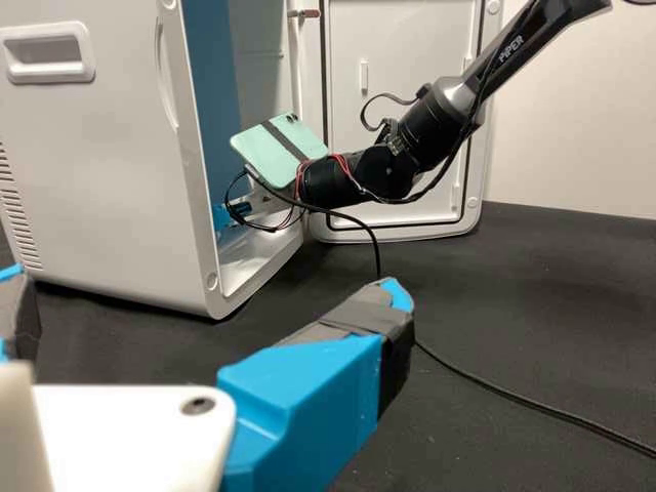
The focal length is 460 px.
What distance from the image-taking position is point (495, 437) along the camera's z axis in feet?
1.129

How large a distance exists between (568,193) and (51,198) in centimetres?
74.1

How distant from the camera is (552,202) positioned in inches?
30.60

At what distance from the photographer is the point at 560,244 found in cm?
65.0

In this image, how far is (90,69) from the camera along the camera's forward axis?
40.9 centimetres

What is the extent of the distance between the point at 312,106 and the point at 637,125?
48.7cm

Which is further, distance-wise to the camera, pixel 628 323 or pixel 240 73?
pixel 240 73

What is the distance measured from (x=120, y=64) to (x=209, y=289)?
0.719 ft

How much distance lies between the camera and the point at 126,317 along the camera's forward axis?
519 mm

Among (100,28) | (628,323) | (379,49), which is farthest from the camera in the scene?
(379,49)

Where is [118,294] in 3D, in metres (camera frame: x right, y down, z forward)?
(-0.235, 0.053, 0.523)

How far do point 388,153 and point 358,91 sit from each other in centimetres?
21.2

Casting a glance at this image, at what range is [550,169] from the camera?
76.2 cm

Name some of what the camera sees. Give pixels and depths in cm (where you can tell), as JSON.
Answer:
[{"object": "incubator", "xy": [104, 174], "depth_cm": 45.1}, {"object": "open door", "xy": [397, 111]}]

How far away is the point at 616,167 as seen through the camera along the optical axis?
2.363 ft

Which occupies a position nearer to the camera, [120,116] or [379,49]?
[120,116]

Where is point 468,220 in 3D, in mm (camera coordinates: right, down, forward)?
(214, -40, 687)

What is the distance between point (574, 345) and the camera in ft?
1.445
